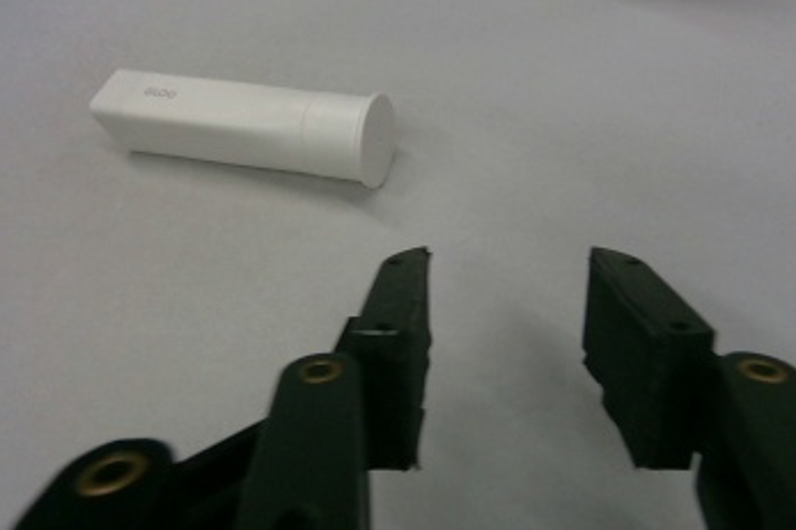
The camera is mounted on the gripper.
<question>Longest side of the white tube located at column 246, row 125 — how long? (in cm)</question>
<answer>about 9.3 cm</answer>
<question>open gripper how much for the white tube located at column 246, row 125? (in cm)</question>
<answer>about 2.4 cm</answer>
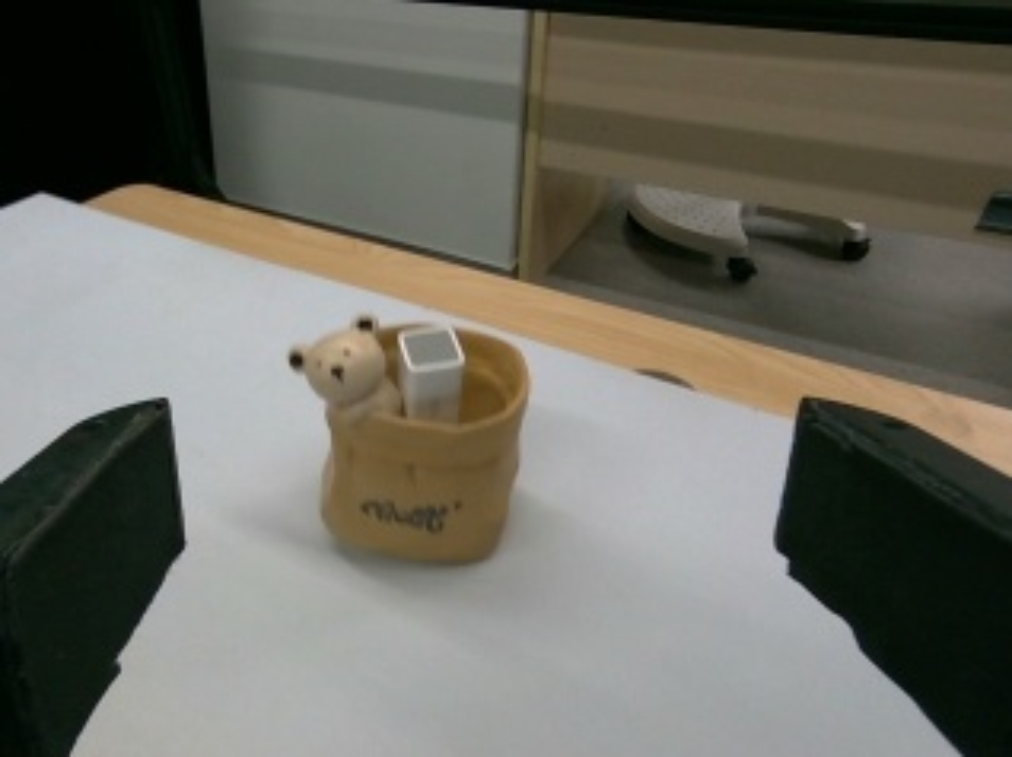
<question>Longest side of the white square tube located at column 431, row 370 — how long? (in cm)</question>
<answer>about 3.3 cm</answer>
<question>open gripper how much for the white square tube located at column 431, row 370? (in cm)</question>
<answer>about 2.2 cm</answer>
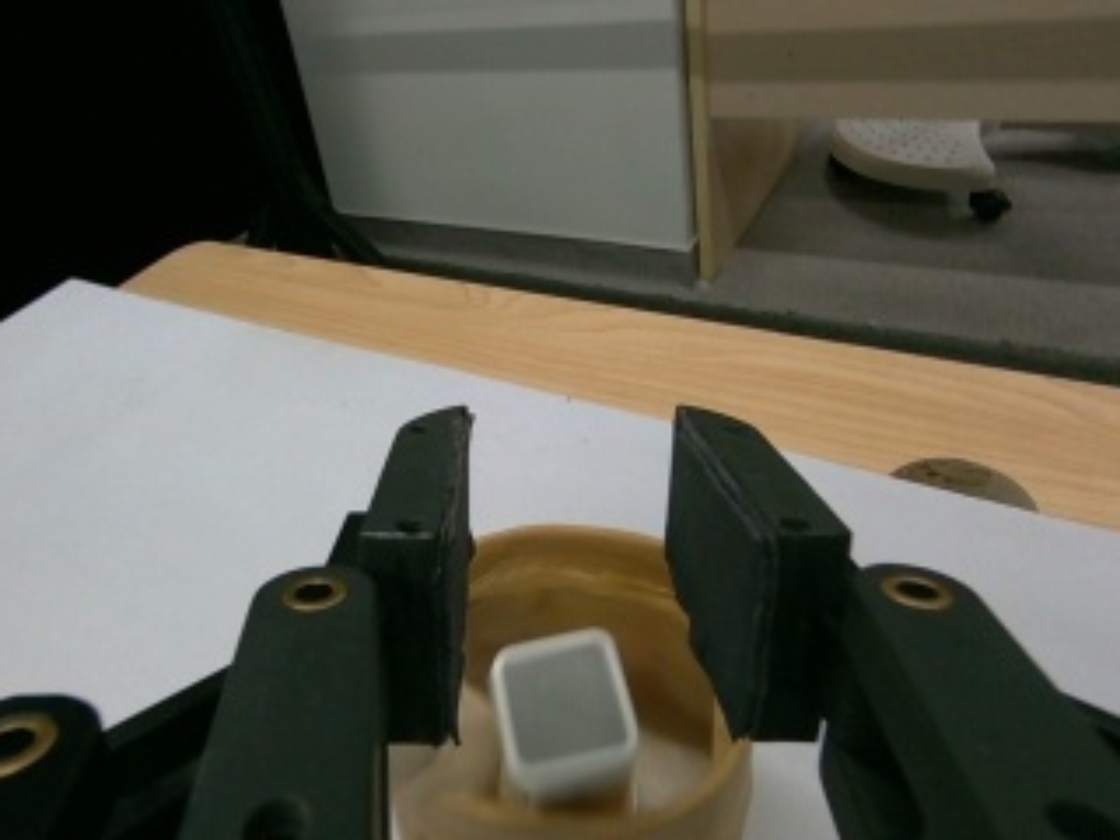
<question>open gripper how much for the white rectangular block located at column 565, row 712? (in cm)</question>
<answer>about 1.7 cm</answer>
